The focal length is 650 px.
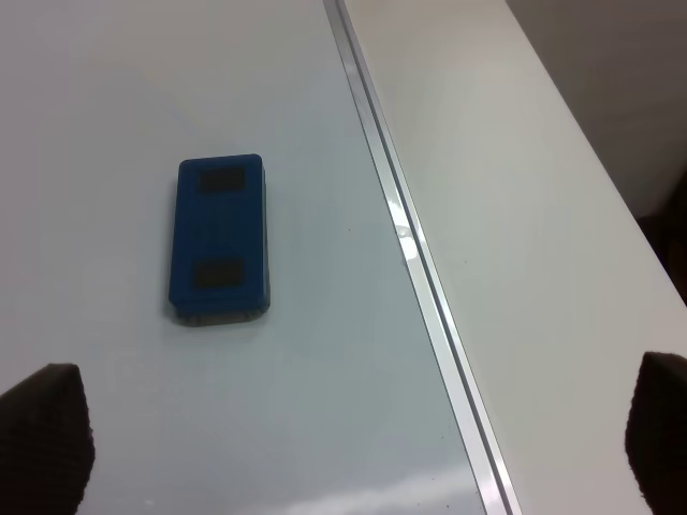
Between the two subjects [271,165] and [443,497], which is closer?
[443,497]

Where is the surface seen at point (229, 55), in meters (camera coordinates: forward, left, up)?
(0.554, 0.098, 0.171)

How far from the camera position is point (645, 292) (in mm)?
410

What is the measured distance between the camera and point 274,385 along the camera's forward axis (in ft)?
1.202

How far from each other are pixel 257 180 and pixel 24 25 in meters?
0.309

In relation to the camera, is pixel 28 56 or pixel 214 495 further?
pixel 28 56

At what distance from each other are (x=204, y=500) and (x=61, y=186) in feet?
0.818

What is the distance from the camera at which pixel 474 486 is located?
1.095 feet

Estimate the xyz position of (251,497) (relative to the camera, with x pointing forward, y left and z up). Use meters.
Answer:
(0.328, 0.047, -0.119)

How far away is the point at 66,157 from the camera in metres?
0.475

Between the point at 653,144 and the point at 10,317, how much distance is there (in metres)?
0.955

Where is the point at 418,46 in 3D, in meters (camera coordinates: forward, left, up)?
(0.566, -0.062, 0.182)

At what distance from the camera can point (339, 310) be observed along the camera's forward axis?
0.398 meters

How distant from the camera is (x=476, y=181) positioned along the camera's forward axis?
1.531 ft

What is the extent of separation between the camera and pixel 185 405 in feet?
1.178

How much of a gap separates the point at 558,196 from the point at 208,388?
0.270 m

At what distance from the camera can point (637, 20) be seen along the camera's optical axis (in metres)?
0.820

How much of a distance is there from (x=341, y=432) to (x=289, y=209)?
16.4cm

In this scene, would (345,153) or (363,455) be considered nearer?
(363,455)

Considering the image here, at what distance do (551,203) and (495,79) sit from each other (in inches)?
5.44

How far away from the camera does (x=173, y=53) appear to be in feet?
1.822
